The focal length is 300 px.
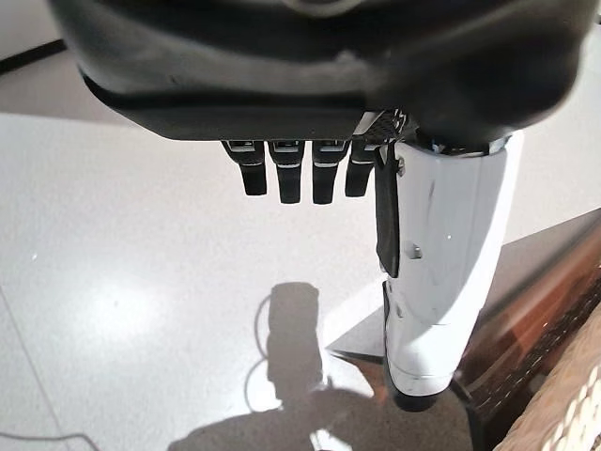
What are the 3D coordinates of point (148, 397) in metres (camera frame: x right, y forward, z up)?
(-0.259, 0.492, -0.287)

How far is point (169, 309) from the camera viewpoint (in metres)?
0.56

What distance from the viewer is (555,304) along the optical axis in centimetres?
25.1

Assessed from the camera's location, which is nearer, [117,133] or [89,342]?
[89,342]

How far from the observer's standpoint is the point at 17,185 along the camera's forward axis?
2.134 ft

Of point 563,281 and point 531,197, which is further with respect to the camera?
point 531,197

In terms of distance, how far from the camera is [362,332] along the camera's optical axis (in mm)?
559

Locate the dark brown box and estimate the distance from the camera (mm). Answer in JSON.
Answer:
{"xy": [553, 311], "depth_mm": 247}

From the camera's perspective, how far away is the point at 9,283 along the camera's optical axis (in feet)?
1.83

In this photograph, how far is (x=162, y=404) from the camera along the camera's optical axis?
489mm

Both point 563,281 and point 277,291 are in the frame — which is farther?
point 277,291

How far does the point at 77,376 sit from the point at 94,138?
0.52m

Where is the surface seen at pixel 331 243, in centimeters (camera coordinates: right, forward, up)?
(4.8, 63.3, -4.7)

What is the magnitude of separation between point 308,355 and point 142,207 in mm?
458

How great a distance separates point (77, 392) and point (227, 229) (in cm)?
36.2

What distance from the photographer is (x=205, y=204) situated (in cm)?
65.8

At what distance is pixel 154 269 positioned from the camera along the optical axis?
58.9cm

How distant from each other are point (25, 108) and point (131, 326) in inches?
25.63
